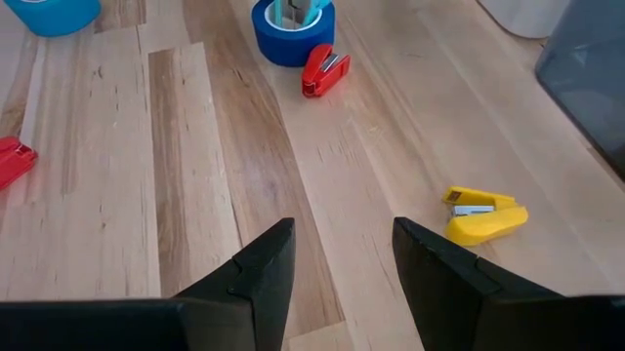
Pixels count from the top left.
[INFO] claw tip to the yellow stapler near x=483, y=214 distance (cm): 8.9
